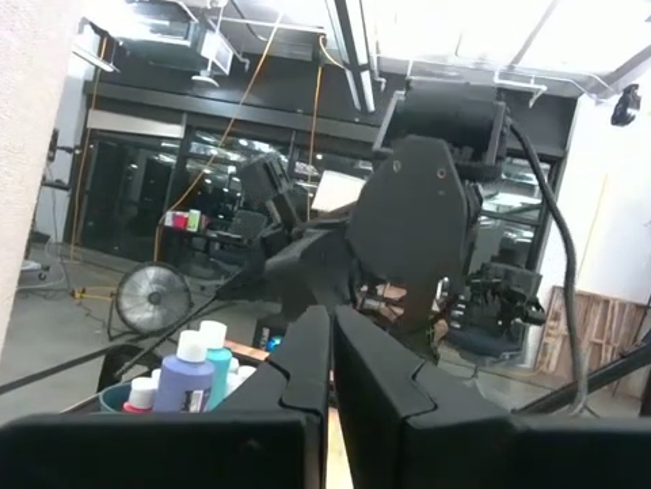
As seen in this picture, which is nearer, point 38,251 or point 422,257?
point 422,257

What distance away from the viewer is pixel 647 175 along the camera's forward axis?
369.6 centimetres

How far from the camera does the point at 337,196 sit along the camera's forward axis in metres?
2.353

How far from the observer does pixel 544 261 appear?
12.302 feet

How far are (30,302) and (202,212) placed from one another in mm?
1774

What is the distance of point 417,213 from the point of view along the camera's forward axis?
24.5 cm

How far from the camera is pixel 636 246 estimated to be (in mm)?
3705

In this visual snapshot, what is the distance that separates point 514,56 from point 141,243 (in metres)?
3.966

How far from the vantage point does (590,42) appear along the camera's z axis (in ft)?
11.279

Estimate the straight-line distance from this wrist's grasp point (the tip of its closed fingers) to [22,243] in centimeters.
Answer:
12.1

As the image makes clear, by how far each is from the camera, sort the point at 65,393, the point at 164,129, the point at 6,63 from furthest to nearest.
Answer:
the point at 164,129 → the point at 65,393 → the point at 6,63

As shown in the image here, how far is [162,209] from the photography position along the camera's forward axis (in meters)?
4.555

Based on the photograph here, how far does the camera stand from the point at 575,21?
3.244 metres

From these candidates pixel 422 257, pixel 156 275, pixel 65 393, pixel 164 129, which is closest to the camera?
pixel 422 257

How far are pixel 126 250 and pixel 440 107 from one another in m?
4.890

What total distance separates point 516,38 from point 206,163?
2987 millimetres

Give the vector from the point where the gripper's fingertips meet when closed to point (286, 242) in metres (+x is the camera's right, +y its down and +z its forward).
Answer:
(-0.033, -0.022, 0.227)

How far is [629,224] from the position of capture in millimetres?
3705

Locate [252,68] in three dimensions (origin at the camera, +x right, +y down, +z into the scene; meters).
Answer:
(-0.738, -1.771, 4.400)

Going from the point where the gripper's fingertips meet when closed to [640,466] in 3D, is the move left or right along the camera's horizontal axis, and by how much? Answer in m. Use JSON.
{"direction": "right", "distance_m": 0.024}

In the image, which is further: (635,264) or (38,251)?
(38,251)

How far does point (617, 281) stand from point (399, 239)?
4212 millimetres

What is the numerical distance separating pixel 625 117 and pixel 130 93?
4595 millimetres

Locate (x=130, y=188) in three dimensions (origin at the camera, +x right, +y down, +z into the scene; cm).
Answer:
(-208.2, -60.1, 456.5)

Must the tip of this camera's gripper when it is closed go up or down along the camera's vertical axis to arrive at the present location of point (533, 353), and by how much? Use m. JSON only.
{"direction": "down", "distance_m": 0.893}

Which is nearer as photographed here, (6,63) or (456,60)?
(6,63)

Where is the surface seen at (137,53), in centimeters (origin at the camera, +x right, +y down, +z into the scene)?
(-198.2, -200.8, 450.4)
